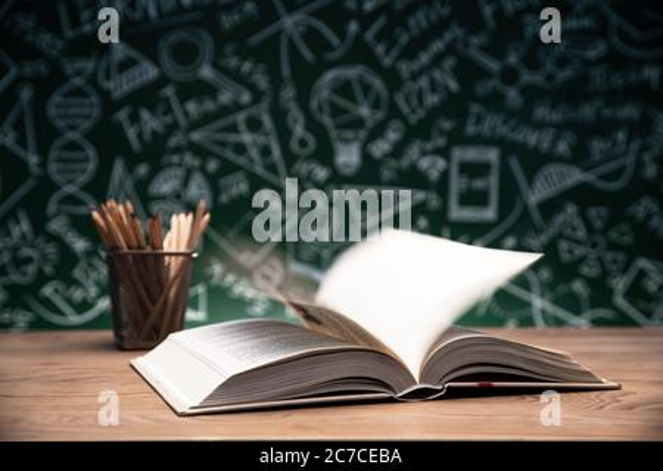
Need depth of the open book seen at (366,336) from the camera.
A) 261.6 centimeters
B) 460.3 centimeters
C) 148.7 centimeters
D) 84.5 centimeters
D) 84.5 centimeters
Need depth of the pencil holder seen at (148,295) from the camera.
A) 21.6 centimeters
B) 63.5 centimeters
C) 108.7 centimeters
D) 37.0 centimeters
C) 108.7 centimeters
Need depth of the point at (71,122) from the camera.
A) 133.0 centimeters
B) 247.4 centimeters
A) 133.0 centimeters
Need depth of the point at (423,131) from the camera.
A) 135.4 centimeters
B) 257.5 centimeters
A) 135.4 centimeters
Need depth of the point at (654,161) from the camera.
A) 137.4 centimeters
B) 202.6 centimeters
A) 137.4 centimeters
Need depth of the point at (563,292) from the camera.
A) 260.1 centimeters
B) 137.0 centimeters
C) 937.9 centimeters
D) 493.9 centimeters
B) 137.0 centimeters
